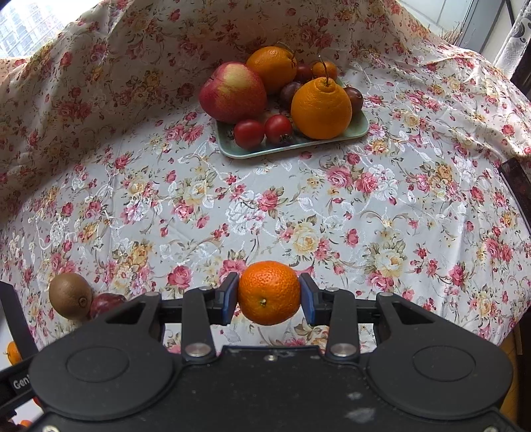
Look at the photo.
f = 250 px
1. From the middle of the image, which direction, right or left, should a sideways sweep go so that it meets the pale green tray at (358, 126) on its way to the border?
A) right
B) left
A
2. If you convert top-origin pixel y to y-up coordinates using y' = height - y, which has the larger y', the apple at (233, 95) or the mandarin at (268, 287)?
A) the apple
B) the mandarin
A
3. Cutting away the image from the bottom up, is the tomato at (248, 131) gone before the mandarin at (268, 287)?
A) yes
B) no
B
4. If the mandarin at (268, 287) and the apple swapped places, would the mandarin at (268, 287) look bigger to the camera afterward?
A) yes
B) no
B
